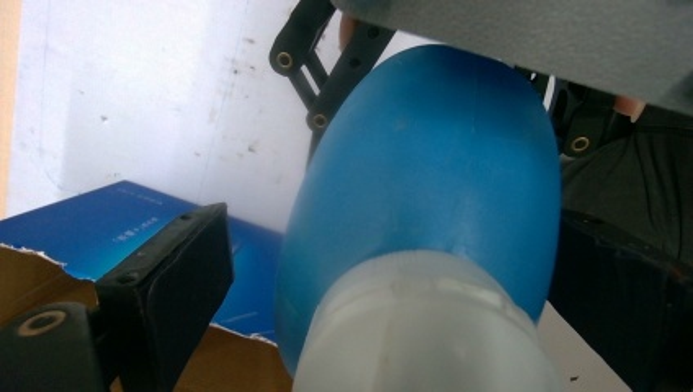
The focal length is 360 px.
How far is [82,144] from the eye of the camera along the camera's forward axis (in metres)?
0.37

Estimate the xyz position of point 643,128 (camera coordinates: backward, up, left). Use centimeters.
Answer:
(-43.8, 8.5, -36.9)

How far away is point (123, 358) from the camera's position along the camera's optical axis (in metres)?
0.07

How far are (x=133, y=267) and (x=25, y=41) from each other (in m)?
0.42

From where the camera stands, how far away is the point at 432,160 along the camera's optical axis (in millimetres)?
75

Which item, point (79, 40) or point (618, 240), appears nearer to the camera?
point (618, 240)

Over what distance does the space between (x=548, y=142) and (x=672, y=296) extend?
3.9cm

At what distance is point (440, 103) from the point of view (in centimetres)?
8.0

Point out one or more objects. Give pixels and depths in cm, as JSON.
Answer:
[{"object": "box", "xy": [123, 221], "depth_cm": 30.4}]

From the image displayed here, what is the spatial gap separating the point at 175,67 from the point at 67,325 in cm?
34.5

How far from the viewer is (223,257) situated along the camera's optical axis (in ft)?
0.31

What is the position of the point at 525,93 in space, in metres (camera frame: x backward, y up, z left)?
(-0.089, 0.026, -0.045)

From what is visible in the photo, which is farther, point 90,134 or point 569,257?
point 90,134

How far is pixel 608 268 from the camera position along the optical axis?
75mm

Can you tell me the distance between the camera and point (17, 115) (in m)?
0.37

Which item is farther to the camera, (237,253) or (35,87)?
(35,87)

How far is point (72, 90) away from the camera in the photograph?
356mm

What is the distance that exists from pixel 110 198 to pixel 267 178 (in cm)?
14.7
